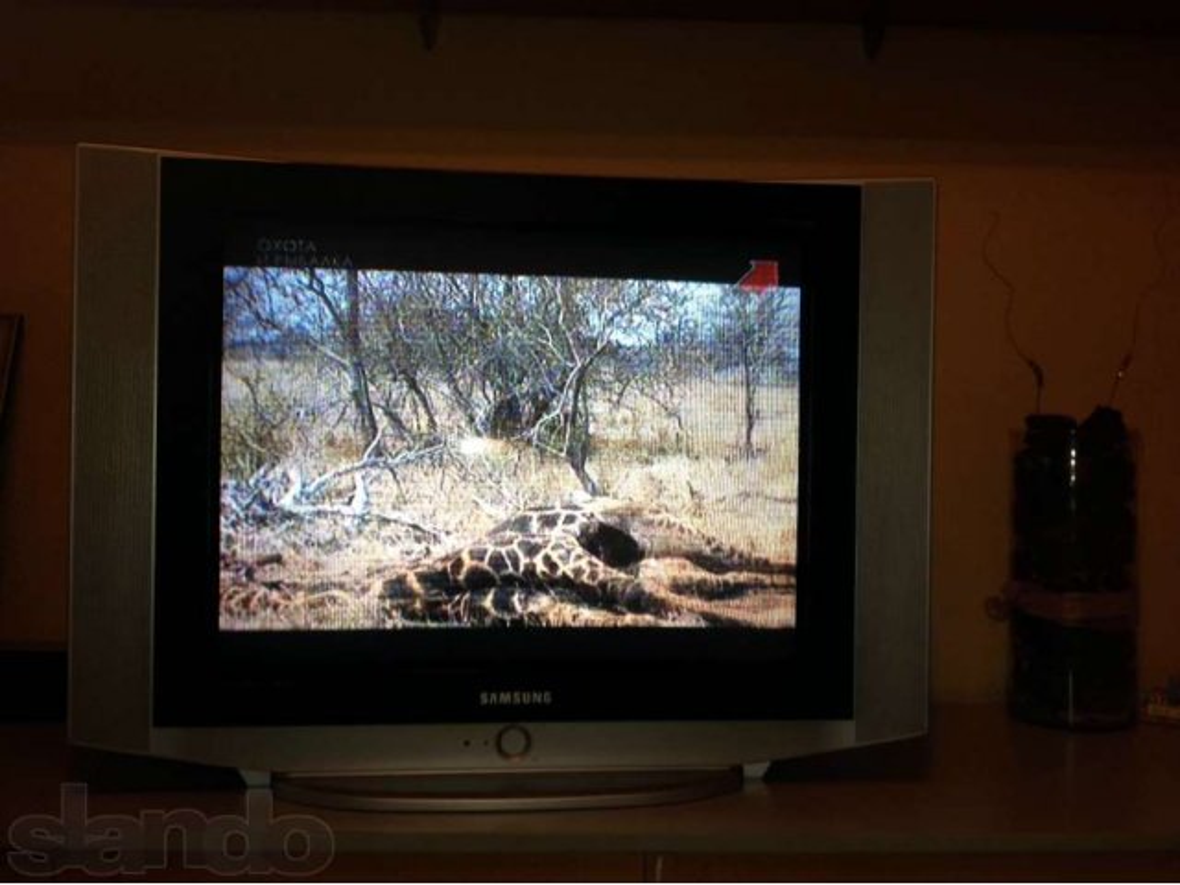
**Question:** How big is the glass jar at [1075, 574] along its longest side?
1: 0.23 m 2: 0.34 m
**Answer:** 1

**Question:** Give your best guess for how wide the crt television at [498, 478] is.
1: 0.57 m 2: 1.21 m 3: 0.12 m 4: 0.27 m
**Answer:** 1

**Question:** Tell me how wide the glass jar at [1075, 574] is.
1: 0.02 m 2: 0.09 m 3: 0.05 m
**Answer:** 2

